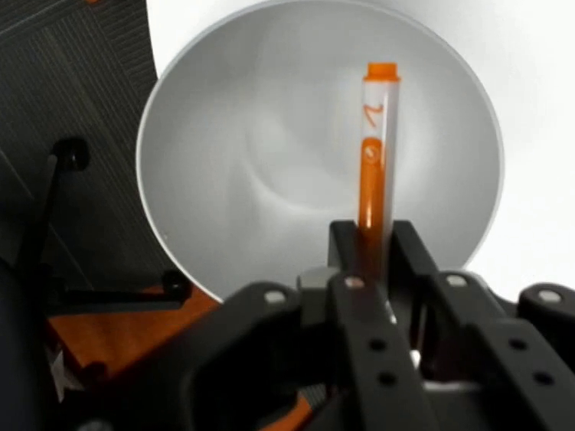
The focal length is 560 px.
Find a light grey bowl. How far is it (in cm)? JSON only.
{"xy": [248, 136], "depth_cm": 32.5}
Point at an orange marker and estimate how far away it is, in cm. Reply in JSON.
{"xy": [380, 83], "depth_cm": 15.5}
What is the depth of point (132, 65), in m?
1.071
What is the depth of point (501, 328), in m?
0.103
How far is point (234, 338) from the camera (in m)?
0.105
